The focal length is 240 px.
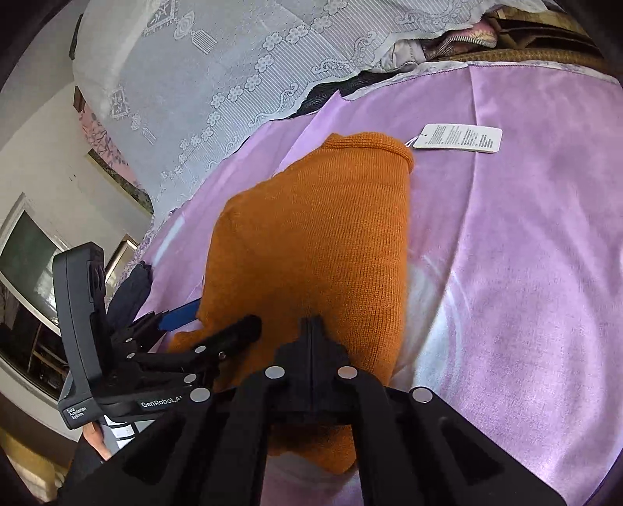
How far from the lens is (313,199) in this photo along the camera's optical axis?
0.453ft

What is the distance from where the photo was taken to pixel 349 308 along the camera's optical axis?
4.17 inches

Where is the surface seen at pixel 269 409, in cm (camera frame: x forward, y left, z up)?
(6.3, 1.3, -4.4)

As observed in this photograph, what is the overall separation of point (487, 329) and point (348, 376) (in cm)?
7.1

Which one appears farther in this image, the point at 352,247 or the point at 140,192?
the point at 140,192

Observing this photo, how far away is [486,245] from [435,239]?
1.29 inches

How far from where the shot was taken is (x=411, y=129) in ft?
0.675

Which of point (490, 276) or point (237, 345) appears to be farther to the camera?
point (237, 345)

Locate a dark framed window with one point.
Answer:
[27, 265]

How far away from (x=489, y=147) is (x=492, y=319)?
0.137m

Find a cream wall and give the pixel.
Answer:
(47,164)

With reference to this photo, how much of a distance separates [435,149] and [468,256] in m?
0.116

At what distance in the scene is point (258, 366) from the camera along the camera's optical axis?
0.132 metres

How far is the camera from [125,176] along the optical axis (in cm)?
113.4

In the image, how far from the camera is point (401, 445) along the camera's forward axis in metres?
0.046

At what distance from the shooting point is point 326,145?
16.4cm

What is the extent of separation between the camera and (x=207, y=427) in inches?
2.09

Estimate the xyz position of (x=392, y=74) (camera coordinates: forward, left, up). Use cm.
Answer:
(34.6, -15.5, 37.5)

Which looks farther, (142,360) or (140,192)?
(140,192)
